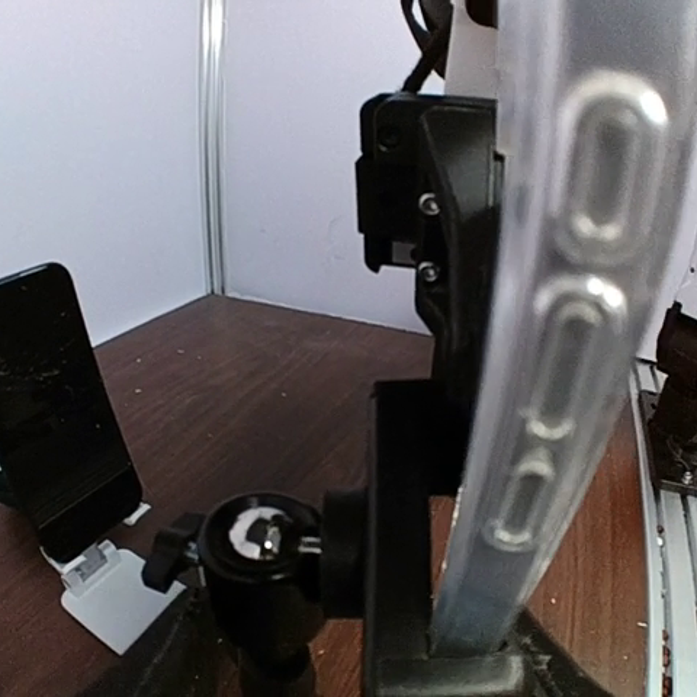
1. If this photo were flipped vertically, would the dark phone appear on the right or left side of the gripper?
left
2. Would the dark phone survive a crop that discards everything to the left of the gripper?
no
